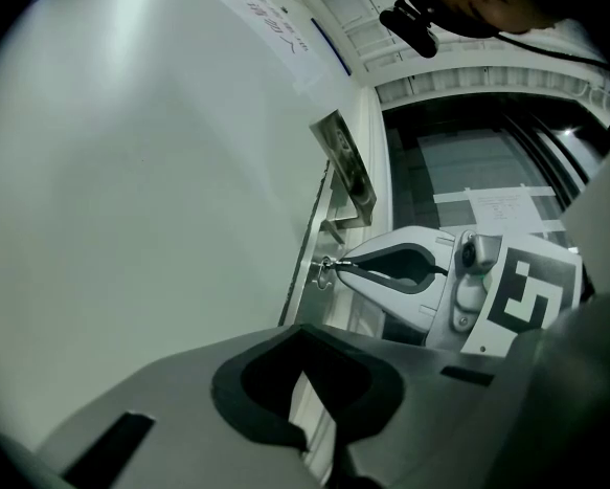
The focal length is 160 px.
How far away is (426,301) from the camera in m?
0.107

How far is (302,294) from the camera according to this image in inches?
5.96

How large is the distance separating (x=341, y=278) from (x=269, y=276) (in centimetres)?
7.1

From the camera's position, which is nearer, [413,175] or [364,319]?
[364,319]

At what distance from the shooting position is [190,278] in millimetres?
83

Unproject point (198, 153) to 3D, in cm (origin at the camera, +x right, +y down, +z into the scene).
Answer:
(-7.1, -6.2, 8.5)

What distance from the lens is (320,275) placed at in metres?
0.173

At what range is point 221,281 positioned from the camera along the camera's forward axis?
3.89 inches

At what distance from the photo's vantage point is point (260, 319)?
122mm

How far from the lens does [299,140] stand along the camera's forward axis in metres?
0.173

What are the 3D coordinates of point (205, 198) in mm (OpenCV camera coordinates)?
(-65, -31, 91)

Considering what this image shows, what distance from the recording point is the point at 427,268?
0.122m

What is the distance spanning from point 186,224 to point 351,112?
498mm

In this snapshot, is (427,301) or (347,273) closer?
(427,301)

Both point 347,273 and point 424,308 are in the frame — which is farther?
point 347,273

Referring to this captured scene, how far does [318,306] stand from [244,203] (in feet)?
0.430

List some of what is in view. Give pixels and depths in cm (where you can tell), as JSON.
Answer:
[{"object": "key", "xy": [324, 270], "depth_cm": 17.9}, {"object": "paper notice", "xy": [279, 32]}]

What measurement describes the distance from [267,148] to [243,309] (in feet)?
0.471
